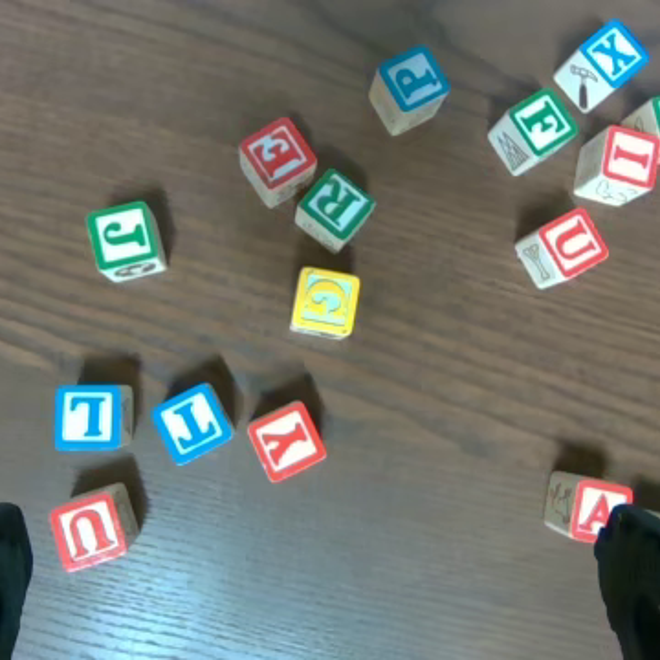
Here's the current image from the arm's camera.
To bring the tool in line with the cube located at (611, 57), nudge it right.
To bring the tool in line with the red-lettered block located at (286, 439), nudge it left.
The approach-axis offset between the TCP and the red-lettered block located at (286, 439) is 16.3 cm.
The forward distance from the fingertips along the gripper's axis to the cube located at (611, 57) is 28.1 cm.
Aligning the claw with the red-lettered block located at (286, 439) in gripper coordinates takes 1.0 cm left and 10.1 cm down.
